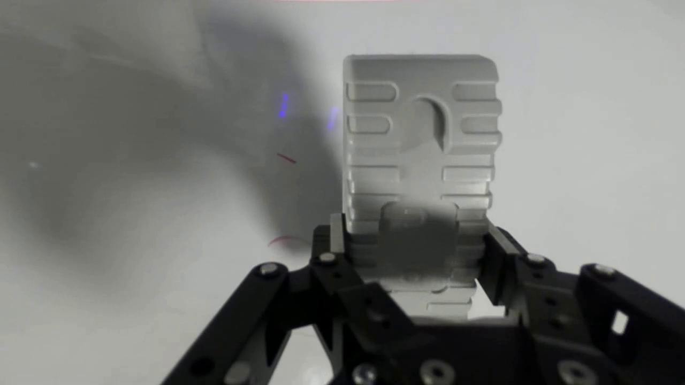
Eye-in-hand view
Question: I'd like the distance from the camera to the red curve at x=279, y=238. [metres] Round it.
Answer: 0.26

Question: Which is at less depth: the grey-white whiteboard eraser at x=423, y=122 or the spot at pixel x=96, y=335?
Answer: grey-white whiteboard eraser at x=423, y=122

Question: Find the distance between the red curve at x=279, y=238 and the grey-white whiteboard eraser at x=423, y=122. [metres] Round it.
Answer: 0.15

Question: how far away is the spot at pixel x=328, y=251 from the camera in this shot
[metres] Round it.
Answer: 0.14

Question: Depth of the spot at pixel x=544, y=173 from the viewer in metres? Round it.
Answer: 0.30

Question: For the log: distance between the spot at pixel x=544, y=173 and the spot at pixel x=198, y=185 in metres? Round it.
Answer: 0.25

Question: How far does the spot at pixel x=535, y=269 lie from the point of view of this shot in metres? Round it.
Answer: 0.12

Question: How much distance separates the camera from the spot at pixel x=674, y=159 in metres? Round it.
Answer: 0.32

